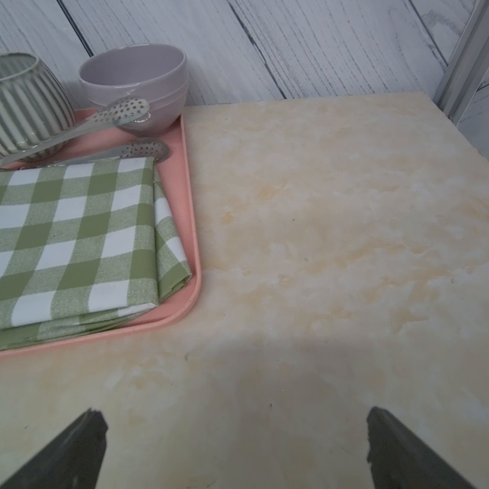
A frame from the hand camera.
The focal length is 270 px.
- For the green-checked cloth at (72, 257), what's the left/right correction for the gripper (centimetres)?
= left: 12.2
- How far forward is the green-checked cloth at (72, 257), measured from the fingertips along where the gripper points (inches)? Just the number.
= 4.6
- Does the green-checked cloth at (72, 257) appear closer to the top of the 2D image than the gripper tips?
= yes
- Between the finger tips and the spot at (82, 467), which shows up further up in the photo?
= the finger tips
